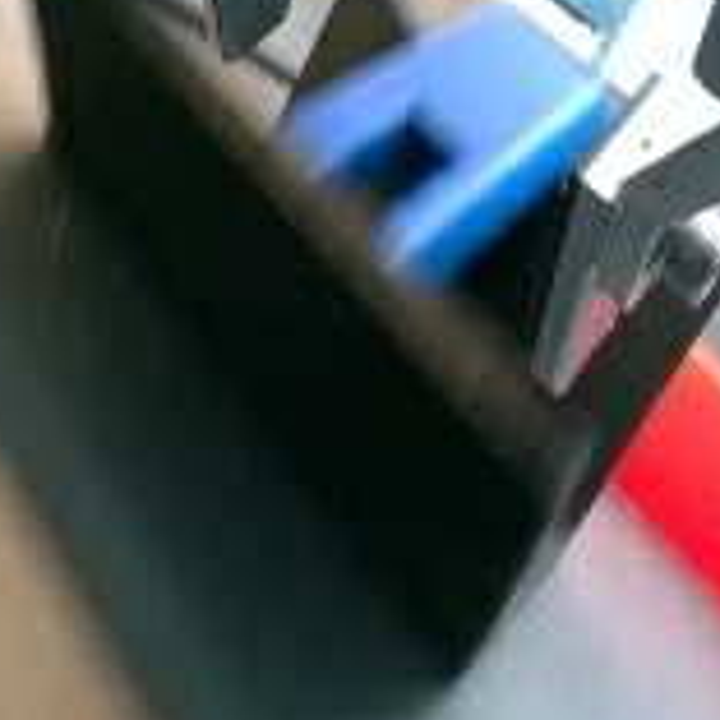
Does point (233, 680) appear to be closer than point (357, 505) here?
Yes

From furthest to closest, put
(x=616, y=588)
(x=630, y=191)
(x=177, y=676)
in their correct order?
1. (x=616, y=588)
2. (x=630, y=191)
3. (x=177, y=676)

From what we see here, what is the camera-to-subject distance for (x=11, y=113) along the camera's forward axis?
15.1 cm

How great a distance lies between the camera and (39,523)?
8.0cm

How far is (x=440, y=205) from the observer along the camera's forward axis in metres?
0.138

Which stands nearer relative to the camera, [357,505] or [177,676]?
[177,676]

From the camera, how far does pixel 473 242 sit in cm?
14.5

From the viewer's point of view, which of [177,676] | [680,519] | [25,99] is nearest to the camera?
[177,676]

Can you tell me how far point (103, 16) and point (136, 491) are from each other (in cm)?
5.8

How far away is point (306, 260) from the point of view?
9.8 cm

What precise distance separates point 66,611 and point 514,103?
124mm

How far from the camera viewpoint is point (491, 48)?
0.557 ft

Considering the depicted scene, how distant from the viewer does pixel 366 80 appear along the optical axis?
0.154 meters

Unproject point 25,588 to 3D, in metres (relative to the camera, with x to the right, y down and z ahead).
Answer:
(-0.034, 0.017, 0.073)

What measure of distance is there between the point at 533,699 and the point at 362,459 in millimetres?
47

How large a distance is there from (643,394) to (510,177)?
0.052 meters

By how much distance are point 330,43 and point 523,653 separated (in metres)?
0.135

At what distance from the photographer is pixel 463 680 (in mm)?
115

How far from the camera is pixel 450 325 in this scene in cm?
8.8

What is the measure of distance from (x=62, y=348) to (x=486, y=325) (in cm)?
10.9

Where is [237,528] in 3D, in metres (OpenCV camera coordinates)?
(-0.017, 0.018, 0.104)

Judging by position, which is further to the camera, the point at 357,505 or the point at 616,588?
the point at 616,588

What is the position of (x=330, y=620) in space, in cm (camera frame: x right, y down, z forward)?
(-0.4, 2.7, 10.3)
